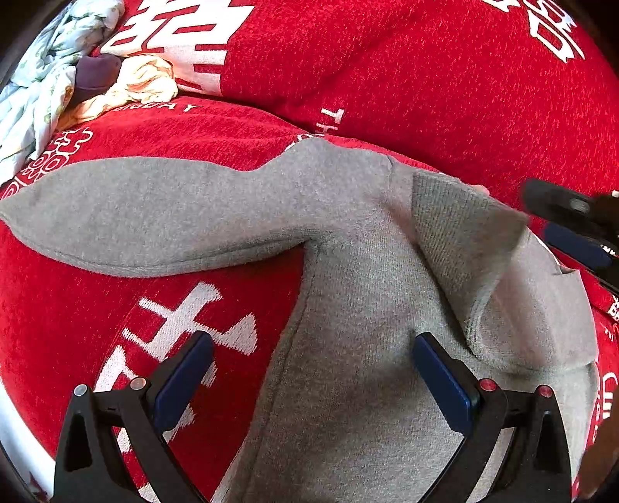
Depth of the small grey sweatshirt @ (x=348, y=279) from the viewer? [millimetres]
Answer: 131 millimetres.
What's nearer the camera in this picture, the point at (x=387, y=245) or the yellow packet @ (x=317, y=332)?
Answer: No yellow packet in view.
